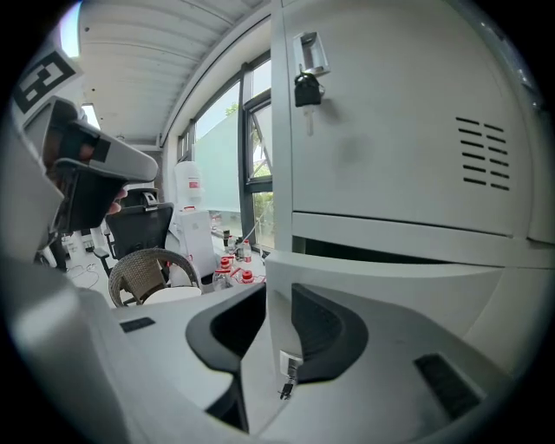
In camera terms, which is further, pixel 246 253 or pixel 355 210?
pixel 246 253

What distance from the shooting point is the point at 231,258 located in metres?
1.01

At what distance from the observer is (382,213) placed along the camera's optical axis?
0.10 m

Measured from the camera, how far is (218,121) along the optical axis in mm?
1489

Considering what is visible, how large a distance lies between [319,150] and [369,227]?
0.305ft

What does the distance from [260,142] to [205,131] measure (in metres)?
1.32

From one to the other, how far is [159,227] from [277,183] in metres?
1.15

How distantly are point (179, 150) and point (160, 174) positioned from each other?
94.4 centimetres

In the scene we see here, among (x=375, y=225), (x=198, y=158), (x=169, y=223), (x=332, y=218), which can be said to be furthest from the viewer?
(x=198, y=158)

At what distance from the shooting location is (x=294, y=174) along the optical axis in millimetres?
148

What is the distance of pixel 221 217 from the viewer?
1.80m

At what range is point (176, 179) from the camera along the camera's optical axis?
105.3 centimetres

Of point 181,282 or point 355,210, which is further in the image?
point 181,282

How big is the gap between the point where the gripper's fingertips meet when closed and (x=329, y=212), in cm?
8.8

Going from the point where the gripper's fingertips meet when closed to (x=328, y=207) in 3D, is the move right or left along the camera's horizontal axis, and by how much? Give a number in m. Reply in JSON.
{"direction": "right", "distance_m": 0.059}

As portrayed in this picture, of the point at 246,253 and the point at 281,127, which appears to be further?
the point at 246,253

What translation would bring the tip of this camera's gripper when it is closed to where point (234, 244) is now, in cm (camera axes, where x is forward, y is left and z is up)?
(105.7, 39.8, -19.4)

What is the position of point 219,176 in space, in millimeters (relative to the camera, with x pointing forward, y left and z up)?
(1634, 788, 567)

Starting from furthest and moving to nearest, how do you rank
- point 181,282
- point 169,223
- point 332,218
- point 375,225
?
point 169,223
point 181,282
point 332,218
point 375,225

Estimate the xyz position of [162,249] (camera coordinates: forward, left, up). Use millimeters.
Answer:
(745, 831, -223)

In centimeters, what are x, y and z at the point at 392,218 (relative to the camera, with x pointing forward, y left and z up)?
(9.6, -10.3, -0.1)

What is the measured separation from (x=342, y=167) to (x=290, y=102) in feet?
0.35

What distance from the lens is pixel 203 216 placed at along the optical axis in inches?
46.16

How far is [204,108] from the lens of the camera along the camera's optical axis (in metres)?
1.69

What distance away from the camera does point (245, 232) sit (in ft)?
4.38

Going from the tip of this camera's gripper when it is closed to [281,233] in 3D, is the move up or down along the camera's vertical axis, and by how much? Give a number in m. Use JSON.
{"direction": "up", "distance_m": 0.032}

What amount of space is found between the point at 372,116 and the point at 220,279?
1.07 meters
